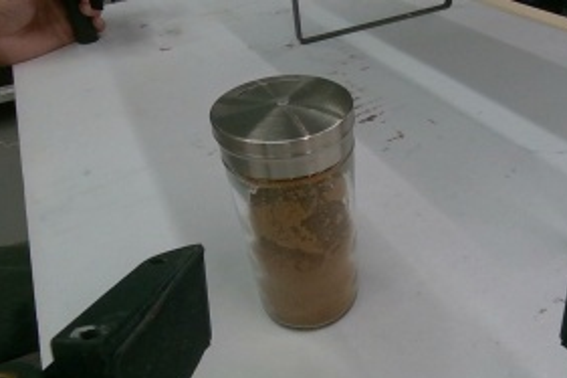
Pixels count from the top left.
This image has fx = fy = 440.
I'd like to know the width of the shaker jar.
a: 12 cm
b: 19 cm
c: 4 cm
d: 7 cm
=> c
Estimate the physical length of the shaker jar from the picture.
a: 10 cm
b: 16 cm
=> a
